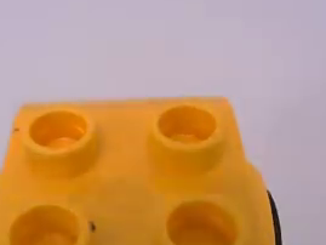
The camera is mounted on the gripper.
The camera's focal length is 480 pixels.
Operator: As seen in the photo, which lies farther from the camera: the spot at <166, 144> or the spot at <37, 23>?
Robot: spot at <37, 23>
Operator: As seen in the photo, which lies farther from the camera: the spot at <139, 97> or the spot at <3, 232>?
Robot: spot at <139, 97>
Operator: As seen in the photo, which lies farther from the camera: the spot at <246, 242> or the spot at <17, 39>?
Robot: spot at <17, 39>
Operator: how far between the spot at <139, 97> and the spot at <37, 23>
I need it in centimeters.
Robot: 7.4
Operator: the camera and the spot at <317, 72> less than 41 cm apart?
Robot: Yes
